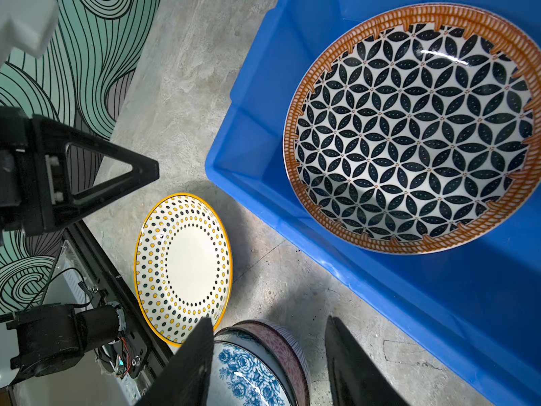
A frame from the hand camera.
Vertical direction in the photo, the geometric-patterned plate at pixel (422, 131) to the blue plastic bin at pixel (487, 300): down.
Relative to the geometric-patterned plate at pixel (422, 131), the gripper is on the left.
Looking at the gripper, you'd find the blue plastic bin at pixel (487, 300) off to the right in this shot.
